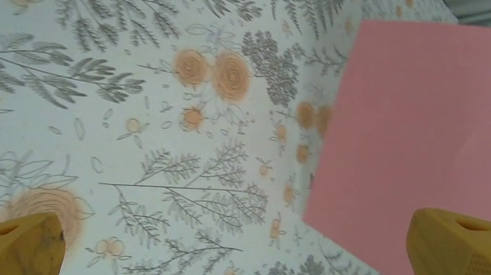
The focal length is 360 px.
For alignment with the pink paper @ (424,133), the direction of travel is right.
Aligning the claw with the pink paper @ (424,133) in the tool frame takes 145 mm right and 70 mm down.
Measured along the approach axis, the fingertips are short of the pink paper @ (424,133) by 163 mm.
